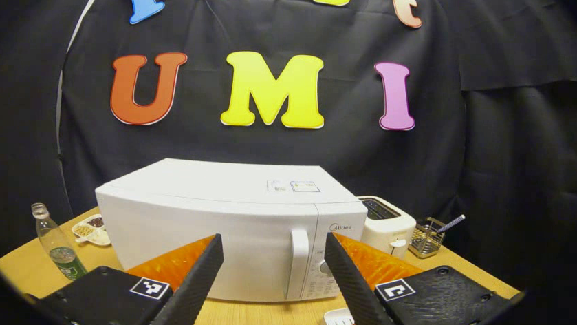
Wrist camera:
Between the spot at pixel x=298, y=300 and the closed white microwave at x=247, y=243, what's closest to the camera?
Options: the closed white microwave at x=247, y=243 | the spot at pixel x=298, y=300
the closed white microwave at x=247, y=243
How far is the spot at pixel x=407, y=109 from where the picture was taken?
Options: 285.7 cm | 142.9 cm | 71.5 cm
71.5 cm
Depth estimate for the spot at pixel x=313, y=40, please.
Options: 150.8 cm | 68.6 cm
68.6 cm
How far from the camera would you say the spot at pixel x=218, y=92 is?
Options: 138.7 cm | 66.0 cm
66.0 cm
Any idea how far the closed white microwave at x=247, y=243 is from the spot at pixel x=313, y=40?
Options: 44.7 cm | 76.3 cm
76.3 cm
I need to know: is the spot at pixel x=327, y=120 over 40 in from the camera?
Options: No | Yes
No
